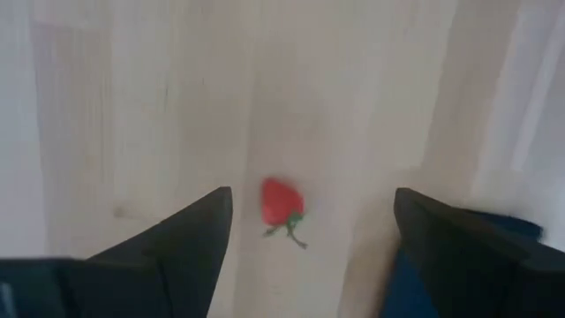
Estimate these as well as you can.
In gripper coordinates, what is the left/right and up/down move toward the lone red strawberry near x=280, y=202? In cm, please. 1.1 left, 4.3 down
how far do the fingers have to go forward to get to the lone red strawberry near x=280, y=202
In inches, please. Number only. 3.1
